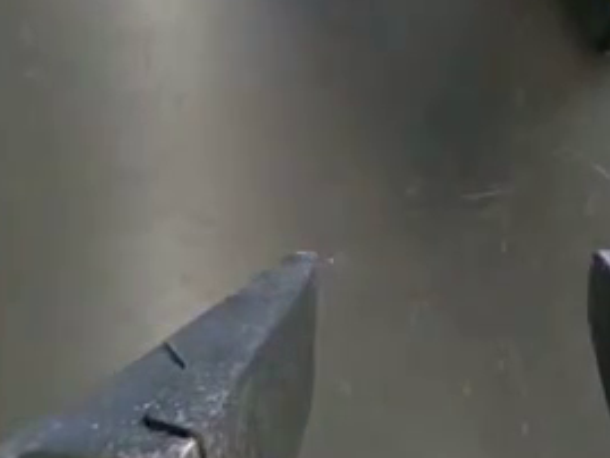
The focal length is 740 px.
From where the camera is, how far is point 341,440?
38.9cm

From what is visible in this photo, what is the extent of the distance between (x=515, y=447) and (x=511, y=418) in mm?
15

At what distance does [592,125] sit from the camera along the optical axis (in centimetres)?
44.1

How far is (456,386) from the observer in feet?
1.299

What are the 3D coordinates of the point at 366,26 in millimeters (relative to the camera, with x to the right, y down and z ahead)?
(40, -130, 465)

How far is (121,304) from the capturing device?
16.24 inches

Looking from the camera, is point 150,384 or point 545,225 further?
point 545,225

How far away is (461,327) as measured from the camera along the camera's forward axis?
15.98 inches

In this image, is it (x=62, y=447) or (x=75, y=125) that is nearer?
(x=62, y=447)

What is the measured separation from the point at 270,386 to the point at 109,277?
1.161 feet

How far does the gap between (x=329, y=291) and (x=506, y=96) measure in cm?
16.6

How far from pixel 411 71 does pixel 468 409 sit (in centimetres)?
20.5

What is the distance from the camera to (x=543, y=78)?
1.483ft

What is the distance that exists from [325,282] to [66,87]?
19.2cm

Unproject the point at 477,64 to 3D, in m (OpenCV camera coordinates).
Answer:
(0.110, -0.105, 0.456)

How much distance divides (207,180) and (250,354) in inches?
14.38

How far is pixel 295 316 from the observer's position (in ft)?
0.288

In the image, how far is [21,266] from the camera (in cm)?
42.0

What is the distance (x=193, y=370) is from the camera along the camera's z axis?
72 millimetres

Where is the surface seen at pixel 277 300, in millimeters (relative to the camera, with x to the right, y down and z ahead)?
(-3, 8, 88)
